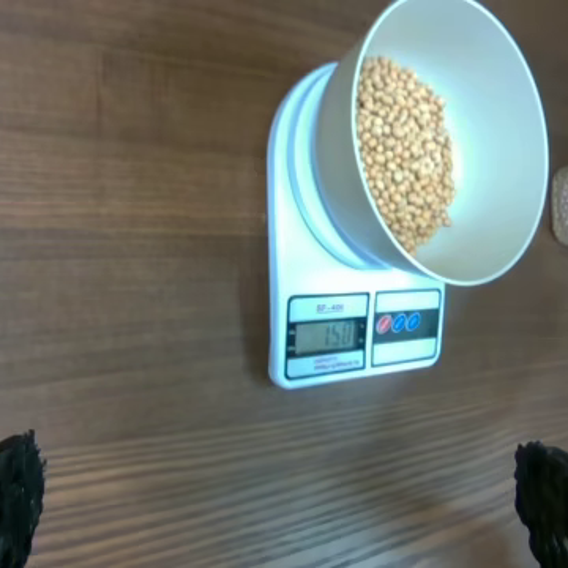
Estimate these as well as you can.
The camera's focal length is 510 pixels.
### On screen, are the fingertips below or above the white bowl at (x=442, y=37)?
below

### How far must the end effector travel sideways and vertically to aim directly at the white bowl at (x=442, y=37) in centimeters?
9.5 cm to the right and 7.2 cm up

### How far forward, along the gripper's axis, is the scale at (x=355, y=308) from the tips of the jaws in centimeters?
23.9 cm

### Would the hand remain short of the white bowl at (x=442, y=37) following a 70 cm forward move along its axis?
no

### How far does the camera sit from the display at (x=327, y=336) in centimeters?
34.3 cm

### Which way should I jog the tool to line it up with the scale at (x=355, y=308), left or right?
right

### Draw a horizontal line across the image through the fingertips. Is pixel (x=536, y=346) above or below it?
above

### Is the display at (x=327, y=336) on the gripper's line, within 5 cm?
no

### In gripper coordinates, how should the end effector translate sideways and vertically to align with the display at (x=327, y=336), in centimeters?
2.4 cm to the right and 11.0 cm down

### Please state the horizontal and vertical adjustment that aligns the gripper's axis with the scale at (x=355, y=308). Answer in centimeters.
4.4 cm to the right and 9.7 cm down

